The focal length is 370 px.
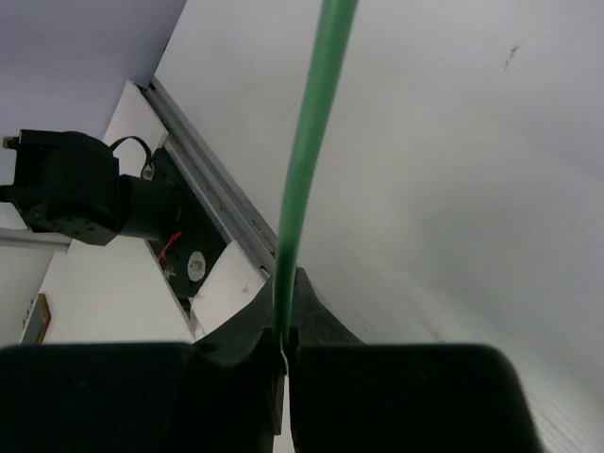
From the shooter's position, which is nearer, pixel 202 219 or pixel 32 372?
pixel 32 372

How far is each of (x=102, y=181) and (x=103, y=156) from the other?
0.03m

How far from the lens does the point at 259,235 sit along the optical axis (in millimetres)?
321

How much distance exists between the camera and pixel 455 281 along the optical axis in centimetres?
20.3

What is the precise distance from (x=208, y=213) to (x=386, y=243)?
0.673 feet

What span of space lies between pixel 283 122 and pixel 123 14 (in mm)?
374

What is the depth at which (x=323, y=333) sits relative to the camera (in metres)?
0.08

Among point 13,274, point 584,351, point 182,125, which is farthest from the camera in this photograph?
point 13,274

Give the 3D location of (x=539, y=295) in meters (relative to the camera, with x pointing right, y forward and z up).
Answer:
(0.112, 0.176, -0.032)

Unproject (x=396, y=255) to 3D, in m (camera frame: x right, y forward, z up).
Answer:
(0.057, 0.230, -0.016)

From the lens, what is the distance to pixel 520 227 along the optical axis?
7.30 inches

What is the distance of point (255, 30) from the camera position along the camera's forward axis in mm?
370

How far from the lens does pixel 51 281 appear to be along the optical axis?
2.306 ft

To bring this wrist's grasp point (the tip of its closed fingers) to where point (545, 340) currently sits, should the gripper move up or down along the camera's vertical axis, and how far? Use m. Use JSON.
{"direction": "down", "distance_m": 0.032}

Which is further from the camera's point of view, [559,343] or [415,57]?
[415,57]

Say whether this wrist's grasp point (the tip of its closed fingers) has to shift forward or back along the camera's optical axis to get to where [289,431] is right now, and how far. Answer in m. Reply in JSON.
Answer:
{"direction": "back", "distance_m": 0.085}

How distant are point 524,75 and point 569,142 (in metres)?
0.04

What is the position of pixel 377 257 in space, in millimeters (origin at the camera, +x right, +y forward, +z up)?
(47, 239, -18)

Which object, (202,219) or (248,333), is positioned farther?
(202,219)

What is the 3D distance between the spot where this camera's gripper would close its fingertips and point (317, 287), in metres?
0.12

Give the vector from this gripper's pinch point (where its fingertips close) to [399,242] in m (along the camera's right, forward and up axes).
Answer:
(0.064, 0.081, 0.011)

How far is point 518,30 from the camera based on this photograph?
0.656 feet

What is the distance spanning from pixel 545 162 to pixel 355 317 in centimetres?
13.8

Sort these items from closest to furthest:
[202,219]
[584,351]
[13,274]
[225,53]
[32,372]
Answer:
[32,372] → [584,351] → [202,219] → [225,53] → [13,274]

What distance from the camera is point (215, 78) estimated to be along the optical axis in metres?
0.41

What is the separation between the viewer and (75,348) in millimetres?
34

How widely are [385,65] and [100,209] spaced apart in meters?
0.26
